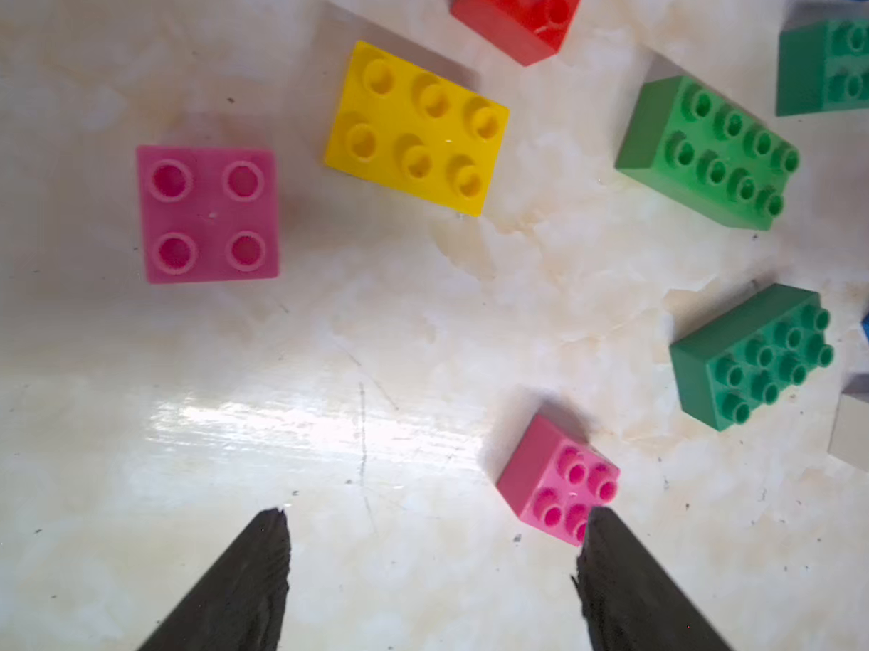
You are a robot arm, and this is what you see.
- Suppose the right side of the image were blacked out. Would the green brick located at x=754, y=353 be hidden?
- Yes
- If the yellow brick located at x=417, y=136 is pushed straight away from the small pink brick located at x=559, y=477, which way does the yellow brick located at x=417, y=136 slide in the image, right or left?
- Left
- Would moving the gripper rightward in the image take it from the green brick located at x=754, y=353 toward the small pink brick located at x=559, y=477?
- No
